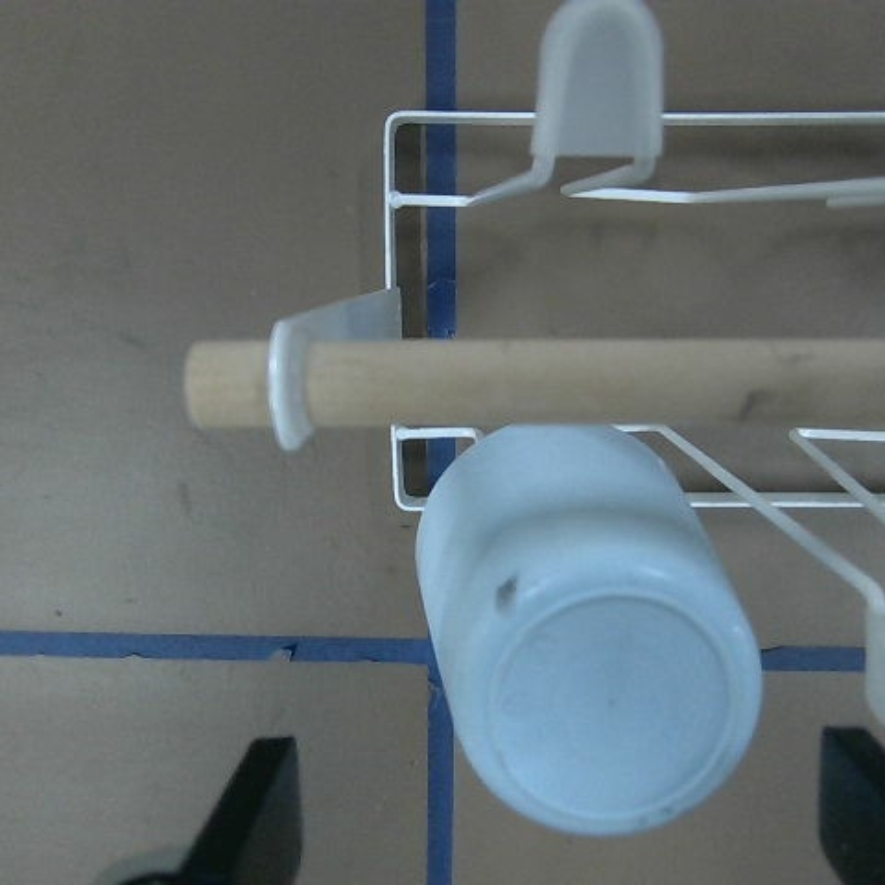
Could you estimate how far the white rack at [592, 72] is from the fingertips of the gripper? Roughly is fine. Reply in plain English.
The gap from the gripper tips to the white rack at [592, 72] is around 0.12 meters.
